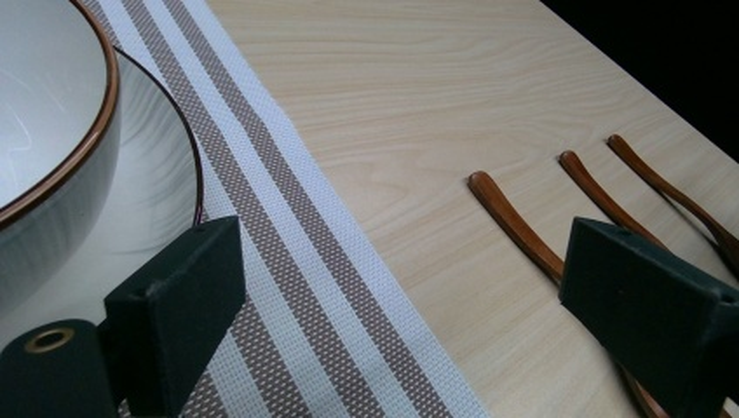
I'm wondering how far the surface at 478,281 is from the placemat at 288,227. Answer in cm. They're about 9.7 centimeters apart.
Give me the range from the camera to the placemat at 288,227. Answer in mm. About 168 millimeters.
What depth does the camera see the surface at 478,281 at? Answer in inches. It's 7.4 inches away.
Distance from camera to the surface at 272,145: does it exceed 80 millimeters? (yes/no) Yes
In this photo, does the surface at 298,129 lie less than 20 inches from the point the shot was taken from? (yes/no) Yes
